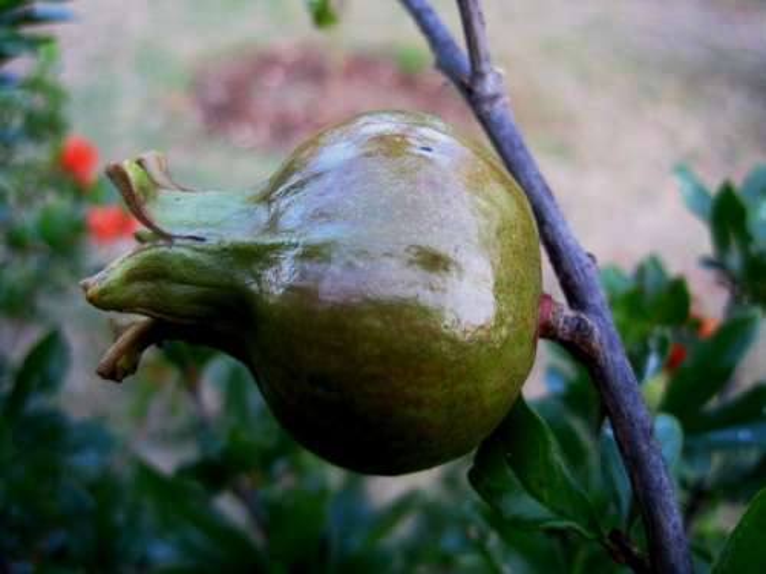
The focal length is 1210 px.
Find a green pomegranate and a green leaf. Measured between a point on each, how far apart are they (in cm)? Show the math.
Green pomegranate: at (350, 287), depth ≈ 22.1 cm
Green leaf: at (530, 476), depth ≈ 25.0 cm
Gap across the image ≈ 5.4 cm
Depth gap = 25.0 - 22.1 = 2.9 cm
Straight-line distance = √(gap across the image² + depth gap²) = √(5.4² + 2.9²) = 6.1 cm
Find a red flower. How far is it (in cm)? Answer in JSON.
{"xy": [109, 224], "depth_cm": 52.8}
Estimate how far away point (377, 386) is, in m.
0.222
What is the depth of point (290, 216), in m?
0.233
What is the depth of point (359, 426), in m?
0.226
